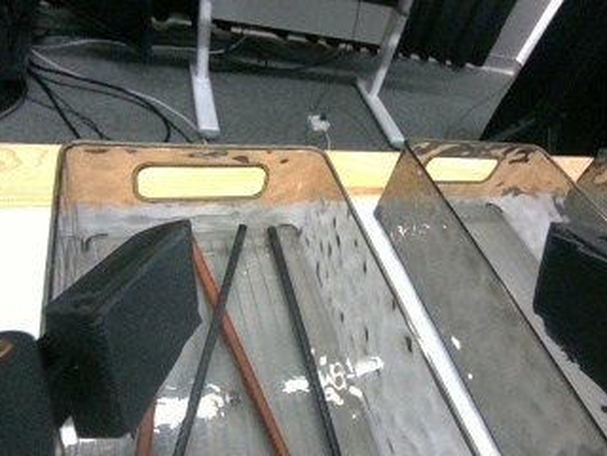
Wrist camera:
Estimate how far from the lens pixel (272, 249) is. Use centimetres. 30.8 centimetres
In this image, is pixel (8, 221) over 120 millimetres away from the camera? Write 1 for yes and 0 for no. 1
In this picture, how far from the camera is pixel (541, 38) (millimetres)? 1291 millimetres
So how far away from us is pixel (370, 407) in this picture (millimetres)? 236 millimetres
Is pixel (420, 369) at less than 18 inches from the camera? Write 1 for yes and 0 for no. 1
